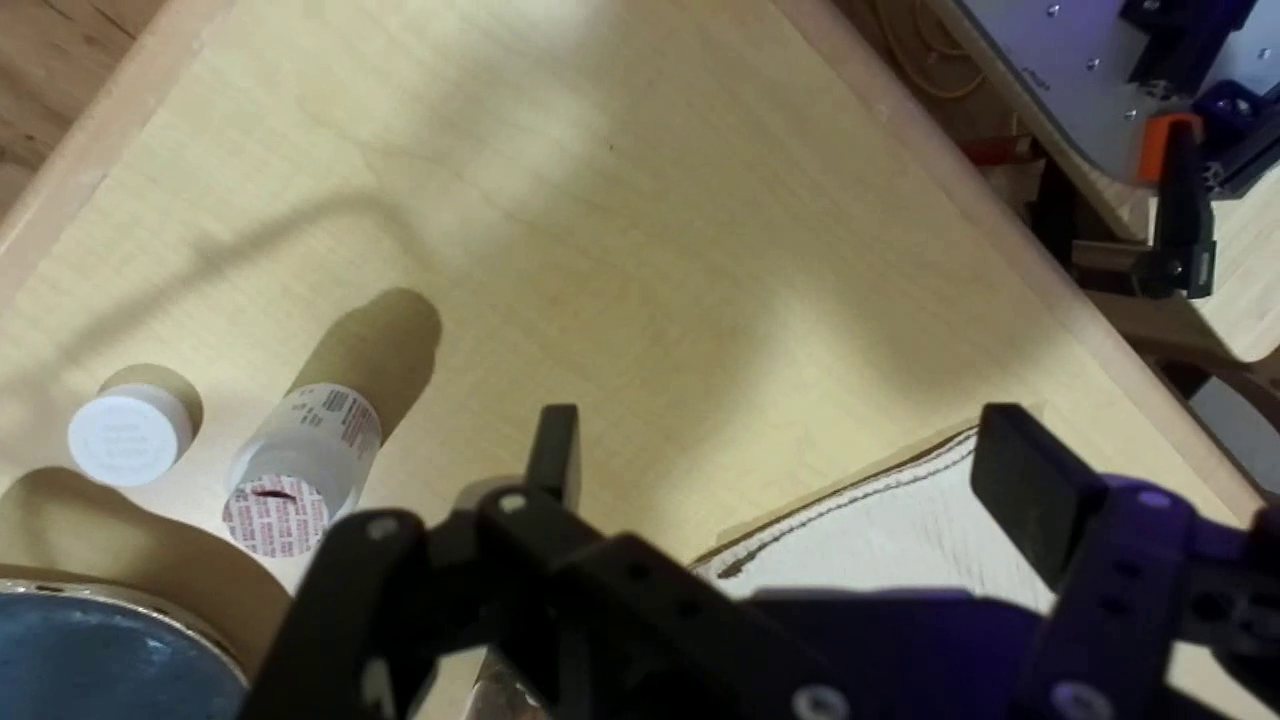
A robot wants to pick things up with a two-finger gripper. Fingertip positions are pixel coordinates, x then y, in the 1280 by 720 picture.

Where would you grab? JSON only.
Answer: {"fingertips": [[254, 379], [365, 549]]}

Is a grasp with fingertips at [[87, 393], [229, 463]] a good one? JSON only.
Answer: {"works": false, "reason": "blocked"}

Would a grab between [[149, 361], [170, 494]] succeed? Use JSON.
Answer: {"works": true}

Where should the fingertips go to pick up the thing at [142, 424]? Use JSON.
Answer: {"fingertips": [[79, 377], [192, 479]]}

